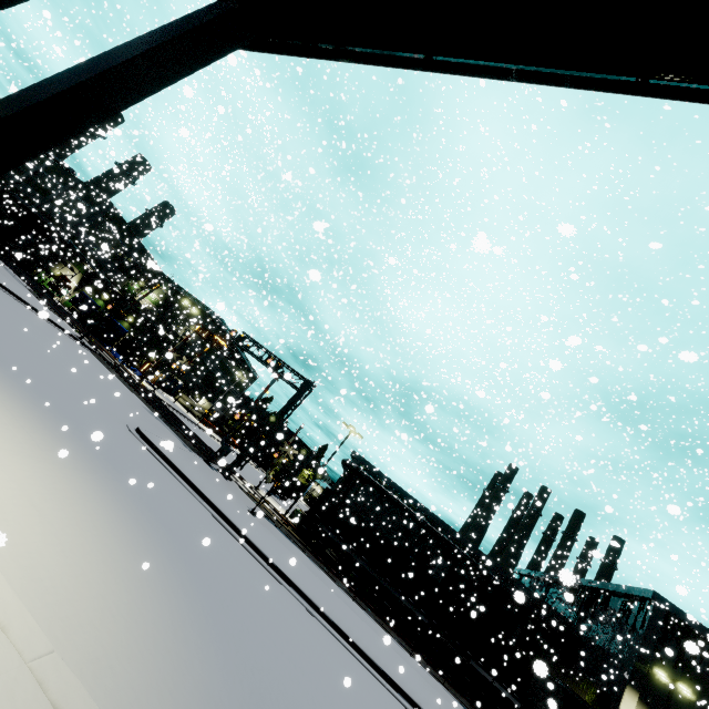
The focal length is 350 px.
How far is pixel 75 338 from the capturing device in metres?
28.2

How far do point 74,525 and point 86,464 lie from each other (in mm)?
3280

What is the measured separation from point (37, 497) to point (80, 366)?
17723 millimetres

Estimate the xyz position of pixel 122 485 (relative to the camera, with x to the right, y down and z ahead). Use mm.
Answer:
(-6194, 3504, 9461)

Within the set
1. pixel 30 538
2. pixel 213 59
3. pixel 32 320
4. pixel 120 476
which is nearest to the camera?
pixel 213 59

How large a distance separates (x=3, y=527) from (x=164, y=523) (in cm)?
509

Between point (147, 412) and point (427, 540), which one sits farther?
point (427, 540)

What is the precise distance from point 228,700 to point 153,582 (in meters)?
2.41

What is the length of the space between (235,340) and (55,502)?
23216 millimetres

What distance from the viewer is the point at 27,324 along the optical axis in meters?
19.0

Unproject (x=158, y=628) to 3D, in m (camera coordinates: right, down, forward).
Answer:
(-3.03, 4.25, 5.50)

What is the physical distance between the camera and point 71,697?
3164 millimetres

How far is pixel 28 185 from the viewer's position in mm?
54750

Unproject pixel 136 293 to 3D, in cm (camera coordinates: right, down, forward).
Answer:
(-3709, -1048, 6041)

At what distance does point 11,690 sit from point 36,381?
1167 centimetres

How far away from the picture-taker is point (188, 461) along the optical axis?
1866 cm

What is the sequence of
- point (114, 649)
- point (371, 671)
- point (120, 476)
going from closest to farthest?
point (114, 649)
point (120, 476)
point (371, 671)

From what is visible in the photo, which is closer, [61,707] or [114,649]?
[61,707]

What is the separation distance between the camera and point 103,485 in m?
8.52

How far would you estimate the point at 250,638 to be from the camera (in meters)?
7.54

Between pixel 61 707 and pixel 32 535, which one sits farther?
pixel 32 535

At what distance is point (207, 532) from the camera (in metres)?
11.6

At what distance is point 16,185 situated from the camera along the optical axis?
180ft
